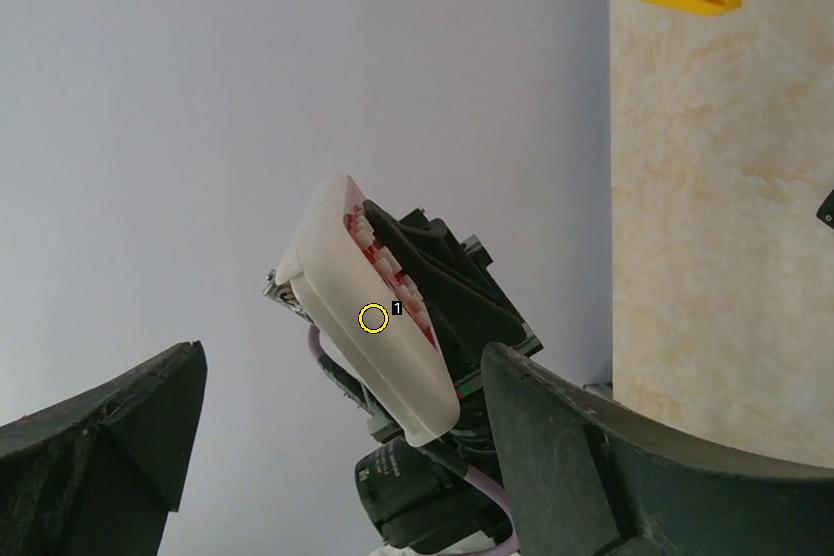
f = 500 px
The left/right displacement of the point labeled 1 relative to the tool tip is 0.8 cm to the right.
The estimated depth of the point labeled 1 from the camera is 10.2 cm.
